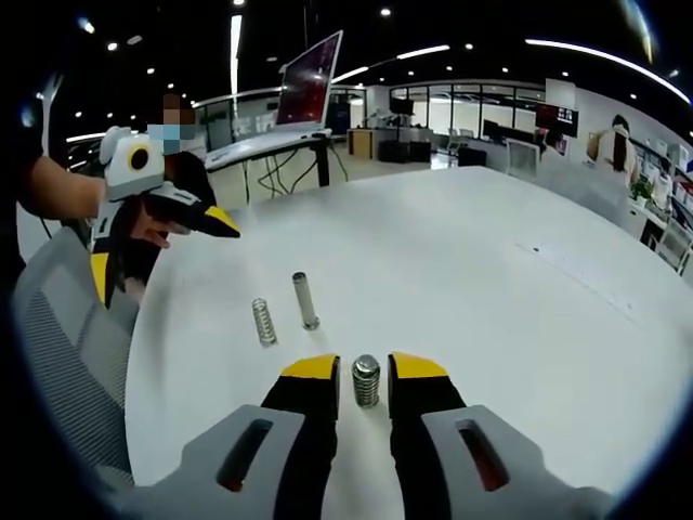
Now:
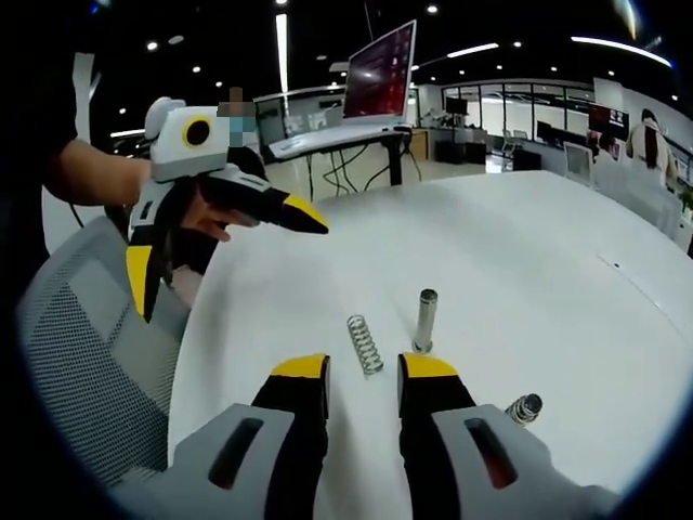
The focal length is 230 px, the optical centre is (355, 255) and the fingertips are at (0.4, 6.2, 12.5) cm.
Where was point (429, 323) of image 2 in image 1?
[307, 300]
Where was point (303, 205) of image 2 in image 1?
[220, 214]
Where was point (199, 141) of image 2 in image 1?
[141, 166]
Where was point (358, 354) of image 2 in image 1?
[258, 330]
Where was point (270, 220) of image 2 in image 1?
[197, 229]
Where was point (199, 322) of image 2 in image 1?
[146, 319]
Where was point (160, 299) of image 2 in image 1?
[115, 300]
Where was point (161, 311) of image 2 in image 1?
[116, 311]
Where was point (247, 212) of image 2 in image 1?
[180, 223]
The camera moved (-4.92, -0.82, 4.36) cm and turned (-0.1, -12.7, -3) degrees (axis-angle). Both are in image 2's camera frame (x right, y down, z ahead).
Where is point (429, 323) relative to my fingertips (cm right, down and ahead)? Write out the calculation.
In image 1: (307, 300)
Lens distortion: too large to triangulate
Estimated depth ≈ 14.2 cm
Right of the camera ≈ 4.9 cm
Down from the camera ≈ 4.5 cm
From the fingertips = (right, down, depth) - fingertips = (4.9, 4.5, 14.2) - (0.4, 6.2, 12.5) = (4.5, -1.7, 1.7) cm
Between the fingers? no
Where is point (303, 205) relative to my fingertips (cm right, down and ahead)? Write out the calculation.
In image 1: (220, 214)
Lens distortion: too large to triangulate
Estimated depth ≈ 19.5 cm
Right of the camera ≈ -4.6 cm
Down from the camera ≈ -4.4 cm
From the fingertips = (right, down, depth) - fingertips = (-4.6, -4.4, 19.5) - (0.4, 6.2, 12.5) = (-5.0, -10.6, 7.0) cm
Between the fingers? no
